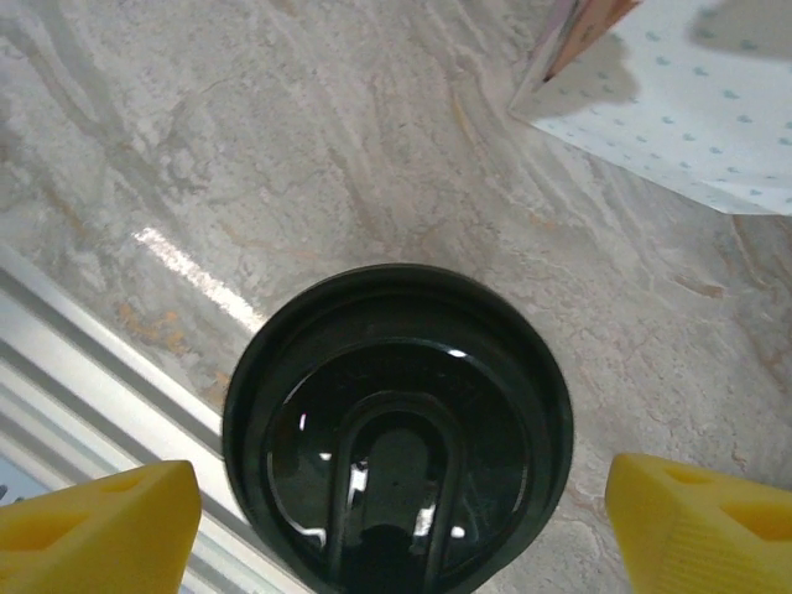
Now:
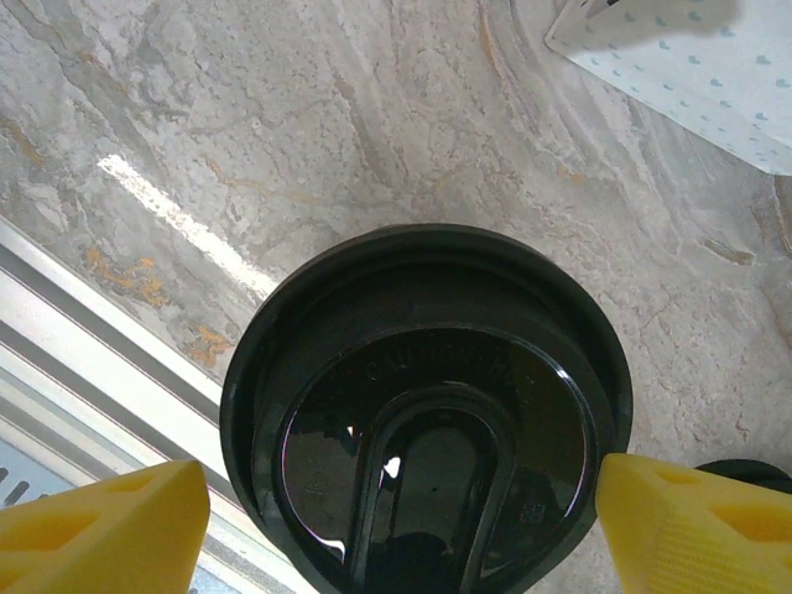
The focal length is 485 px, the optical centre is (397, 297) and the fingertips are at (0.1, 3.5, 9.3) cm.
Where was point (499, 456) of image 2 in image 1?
[449, 455]
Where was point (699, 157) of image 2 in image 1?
[659, 202]
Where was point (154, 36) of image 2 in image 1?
[180, 127]
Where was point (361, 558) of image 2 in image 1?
[337, 548]
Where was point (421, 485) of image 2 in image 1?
[383, 480]
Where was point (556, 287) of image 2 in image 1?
[497, 312]
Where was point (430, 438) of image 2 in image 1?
[389, 437]
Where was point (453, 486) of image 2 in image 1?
[411, 482]
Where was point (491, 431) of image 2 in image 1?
[440, 431]
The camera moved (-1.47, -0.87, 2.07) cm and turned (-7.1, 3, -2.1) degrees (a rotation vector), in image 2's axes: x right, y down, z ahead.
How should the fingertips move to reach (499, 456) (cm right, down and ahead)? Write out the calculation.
Match in image 1: (449, 455)
Lens distortion: small
With the camera's turn undone = (449, 455) rotated by (7.1, -3, 2.1) degrees = (418, 392)
Parallax in x = 418 - 499 = -81 px
Pixels from centre = 418 - 397 = 21 px
Depth = (focal length * move right - pixels from centre * move ahead) / parallax = (485 * (-1.47) - 21 * 2.07) / (-81) = (-712.95 - 43.47) / (-81) = -756.42 / (-81) = 9.3 cm
Right of the camera = (x - centre x) * depth / focal length = (499 - 397) * 9.3 / 485 = 2.0 cm
Down from the camera = (y - centre y) * depth / focal length = (456 - 297) * 9.3 / 485 = 3.0 cm
From the fingertips = (right, down, depth) - fingertips = (2.0, 3.0, 9.3) - (0.1, 3.5, 9.3) = (1.9, -0.5, 0.0) cm
If I closed now, would that point be between the fingertips? yes
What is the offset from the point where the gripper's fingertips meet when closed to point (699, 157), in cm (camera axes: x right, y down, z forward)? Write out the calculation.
Match in image 1: (659, 202)
Lens distortion: small
With the camera's turn undone = (659, 202) rotated by (7.1, -3, 2.1) degrees = (639, 151)
Parallax in x = 639 - 699 = -60 px
Pixels from centre = 639 - 397 = 242 px
Depth = (focal length * move right - pixels from centre * move ahead) / parallax = (485 * (-1.47) - 242 * 2.07) / (-60) = (-712.95 - 500.94) / (-60) = -1213.89 / (-60) = 20.2 cm
Right of the camera = (x - centre x) * depth / focal length = (699 - 397) * 20.2 / 485 = 12.6 cm
Down from the camera = (y - centre y) * depth / focal length = (157 - 297) * 20.2 / 485 = -5.8 cm
From the fingertips = (right, down, depth) - fingertips = (12.6, -5.8, 20.2) - (0.1, 3.5, 9.3) = (12.5, -9.3, 10.9) cm
If I closed now, would that point be between the fingertips? no
